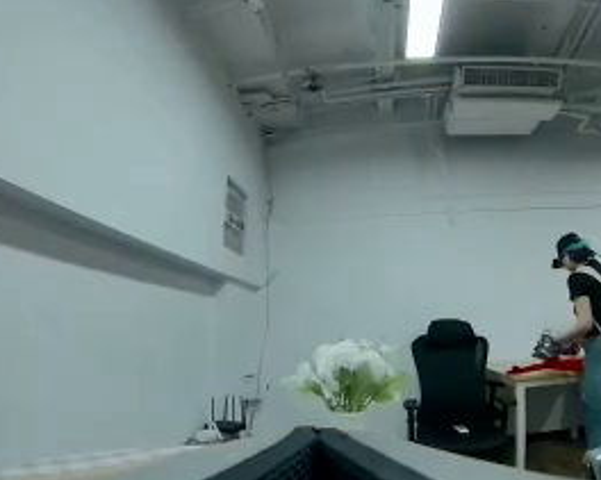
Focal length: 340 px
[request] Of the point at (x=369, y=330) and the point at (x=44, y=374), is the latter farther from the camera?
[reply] no
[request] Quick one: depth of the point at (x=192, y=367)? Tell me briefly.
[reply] Approximately 6.5 feet.
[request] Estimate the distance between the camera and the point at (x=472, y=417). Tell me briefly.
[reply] It's roughly 5.9 feet from the lens.
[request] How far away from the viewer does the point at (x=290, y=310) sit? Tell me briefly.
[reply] Looks like 9.4 feet.
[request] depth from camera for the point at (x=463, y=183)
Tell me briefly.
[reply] Close to 9.1 feet.
